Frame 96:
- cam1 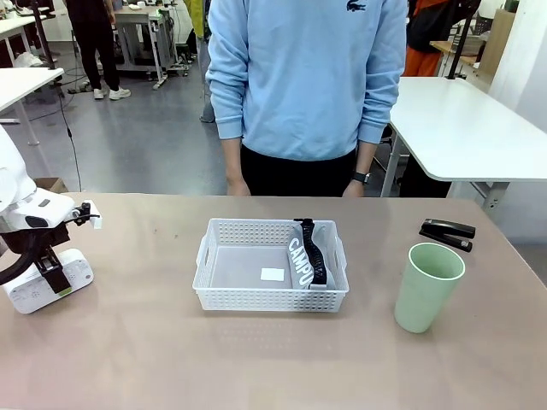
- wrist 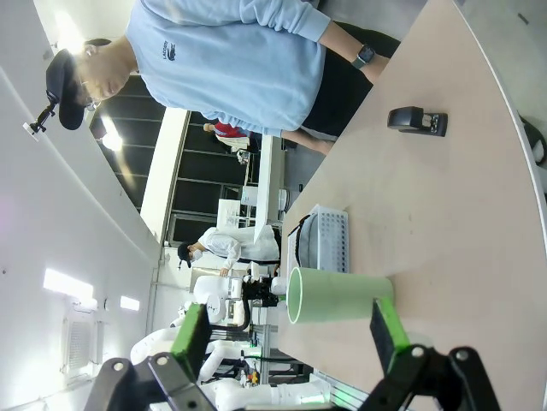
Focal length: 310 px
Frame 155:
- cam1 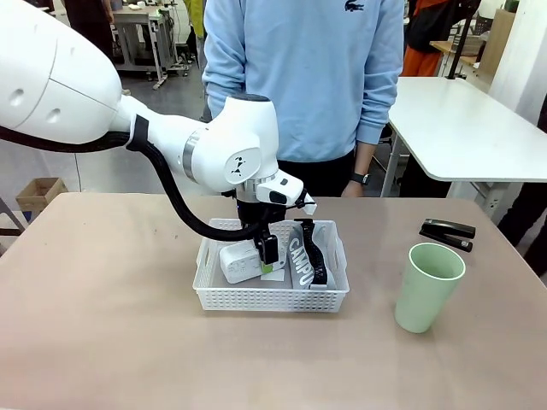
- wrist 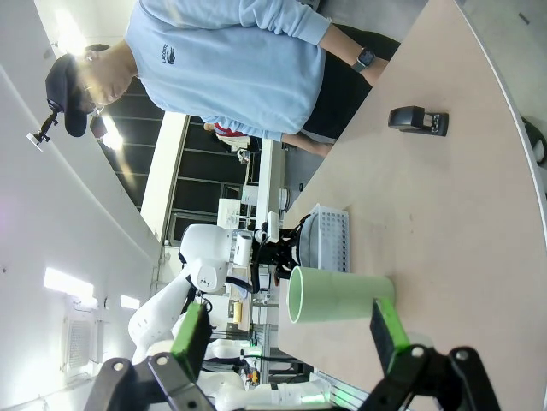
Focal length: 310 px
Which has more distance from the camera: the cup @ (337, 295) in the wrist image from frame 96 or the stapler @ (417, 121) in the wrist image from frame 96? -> the cup
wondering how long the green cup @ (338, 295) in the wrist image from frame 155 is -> 6.9 in
